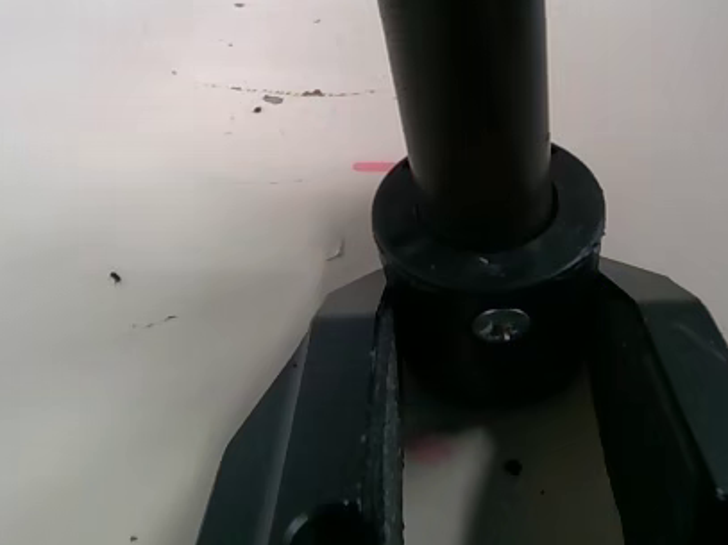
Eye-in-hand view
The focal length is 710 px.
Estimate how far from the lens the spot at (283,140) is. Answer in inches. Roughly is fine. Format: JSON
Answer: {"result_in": 5}
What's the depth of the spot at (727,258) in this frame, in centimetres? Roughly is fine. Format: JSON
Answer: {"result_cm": 10}
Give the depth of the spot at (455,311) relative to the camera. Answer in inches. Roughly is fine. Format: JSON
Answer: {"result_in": 3}
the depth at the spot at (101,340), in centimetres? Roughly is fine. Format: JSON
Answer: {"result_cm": 11}
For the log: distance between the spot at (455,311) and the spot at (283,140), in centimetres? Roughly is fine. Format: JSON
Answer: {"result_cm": 6}
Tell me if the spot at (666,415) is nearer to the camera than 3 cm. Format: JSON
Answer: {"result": false}
